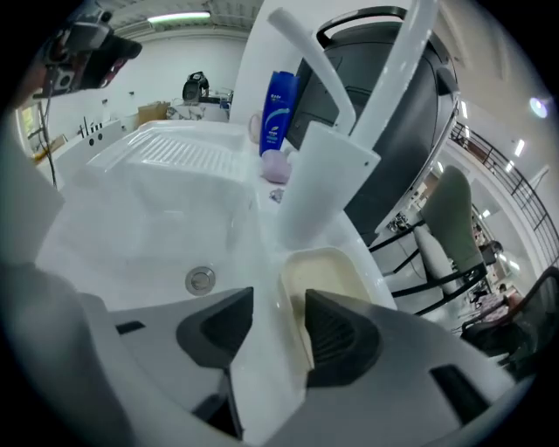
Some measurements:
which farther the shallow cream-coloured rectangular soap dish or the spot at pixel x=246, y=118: spot at pixel x=246, y=118
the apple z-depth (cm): can't see any apple
